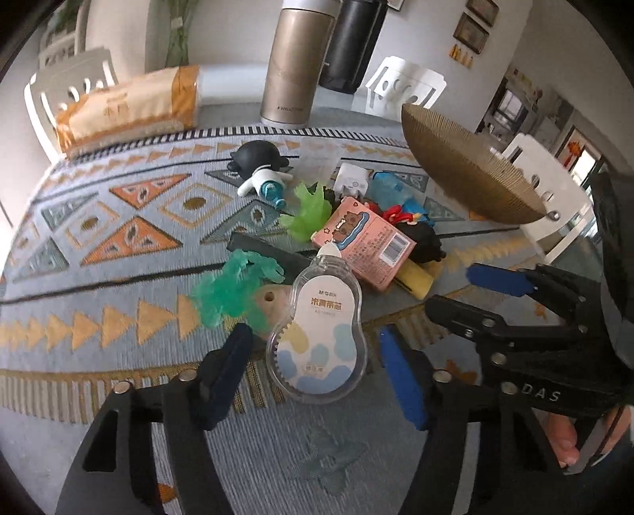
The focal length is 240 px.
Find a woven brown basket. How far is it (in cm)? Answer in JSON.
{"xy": [483, 181], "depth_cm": 19.6}
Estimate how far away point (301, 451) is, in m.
0.09
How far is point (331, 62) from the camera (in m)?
0.47
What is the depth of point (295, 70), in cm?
22.4
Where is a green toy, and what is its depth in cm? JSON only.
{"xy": [316, 210], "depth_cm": 14.9}
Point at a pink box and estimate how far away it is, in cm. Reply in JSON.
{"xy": [375, 249], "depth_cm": 14.8}
